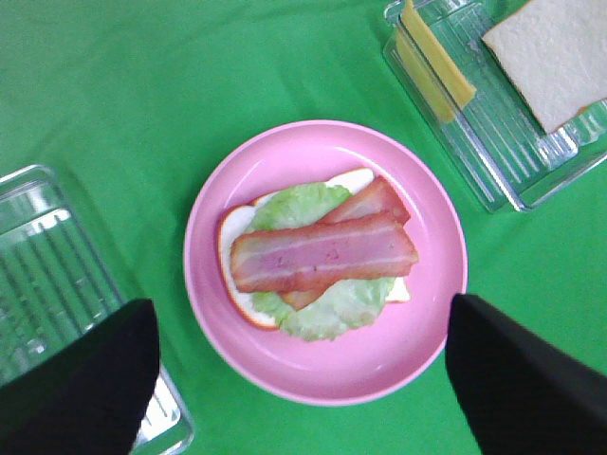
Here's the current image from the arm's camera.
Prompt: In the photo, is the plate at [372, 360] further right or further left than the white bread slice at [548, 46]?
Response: Left.

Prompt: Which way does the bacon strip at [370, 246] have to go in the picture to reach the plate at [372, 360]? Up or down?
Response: Down.

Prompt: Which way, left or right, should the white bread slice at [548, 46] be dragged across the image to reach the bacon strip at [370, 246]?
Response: Left.

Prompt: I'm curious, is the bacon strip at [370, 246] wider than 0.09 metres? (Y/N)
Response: N.

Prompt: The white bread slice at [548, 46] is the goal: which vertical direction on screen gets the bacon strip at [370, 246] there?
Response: Up.

